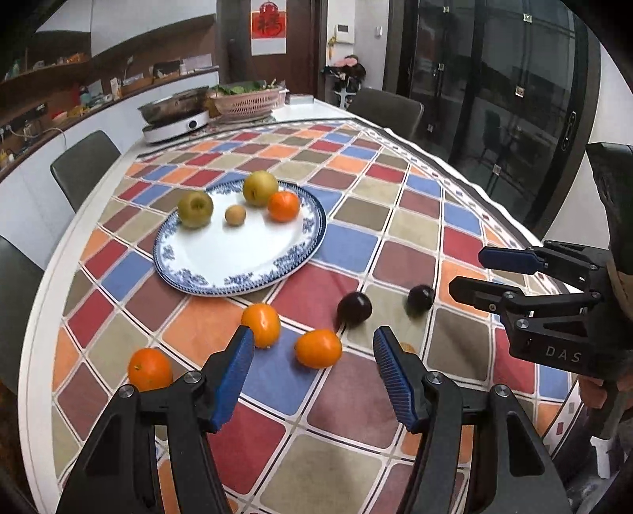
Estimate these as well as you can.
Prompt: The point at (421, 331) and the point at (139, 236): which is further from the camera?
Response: Ranking the point at (421, 331) and the point at (139, 236) by depth, the farther comes out as the point at (139, 236).

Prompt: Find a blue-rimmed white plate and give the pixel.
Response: (237, 257)

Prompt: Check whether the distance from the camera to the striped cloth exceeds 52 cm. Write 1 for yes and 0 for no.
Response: No striped cloth in view, so I can't say.

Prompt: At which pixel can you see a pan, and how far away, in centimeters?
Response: (174, 106), 53 cm

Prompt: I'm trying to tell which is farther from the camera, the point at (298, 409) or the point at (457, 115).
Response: Of the point at (298, 409) and the point at (457, 115), the more distant from the viewpoint is the point at (457, 115).

